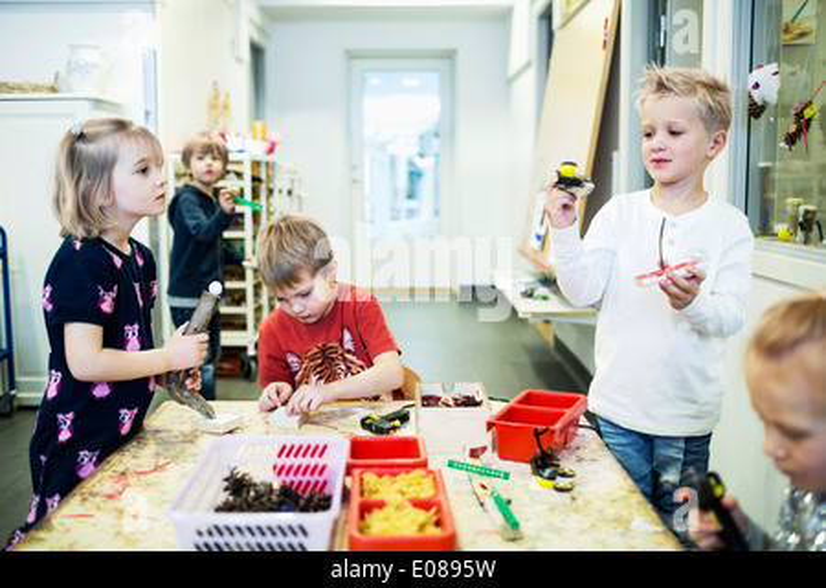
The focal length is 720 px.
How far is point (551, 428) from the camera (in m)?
1.157
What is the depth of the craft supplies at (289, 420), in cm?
128.9
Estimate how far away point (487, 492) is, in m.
0.939
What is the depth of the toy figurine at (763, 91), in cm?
188.9
